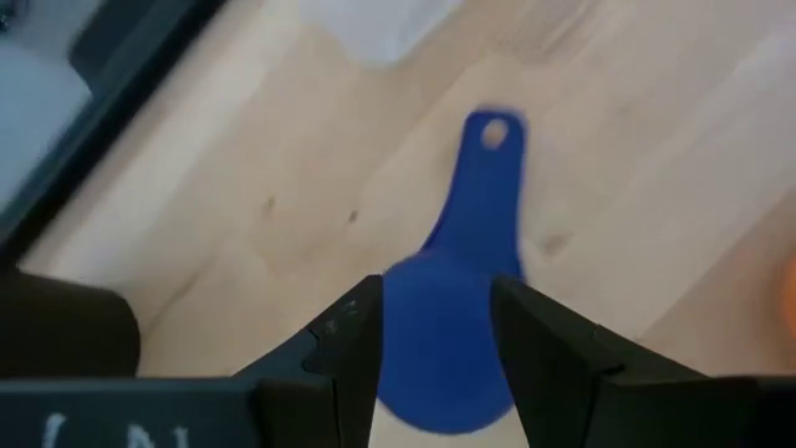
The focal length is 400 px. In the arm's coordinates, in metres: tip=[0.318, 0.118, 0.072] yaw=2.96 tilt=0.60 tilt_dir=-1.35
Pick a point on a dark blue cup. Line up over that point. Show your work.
Dark blue cup: pixel (449, 336)
Spot straight below the gripper: (460, 300)
Error right in the image ≈ -0.005 m
Error up in the image ≈ -0.013 m
Image right, in the arm's axes = (cos(yaw), sin(yaw)) = (cos(2.96), sin(2.96)) = (-0.984, 0.181)
Image up, in the arm's axes = (-sin(yaw), cos(yaw)) = (-0.181, -0.984)
Move = error right × image right + error up × image up = -0.005 × (-0.984, 0.181) + (-0.013) × (-0.181, -0.984) = (0.007, 0.012) m
Target = tip + move = (0.318, 0.118) + (0.007, 0.012) = (0.325, 0.130) m
Length of the move = √(0.007² + 0.012²) = 0.014 m
Lined up before moving (within 0.02 m)? 0.014 < 0.02, so yes
